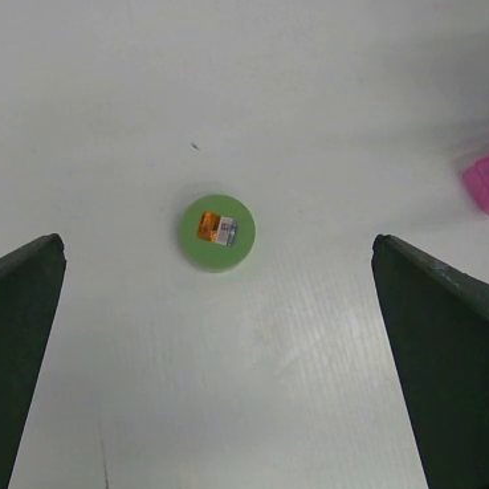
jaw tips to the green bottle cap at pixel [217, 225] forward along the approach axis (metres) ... 0.109
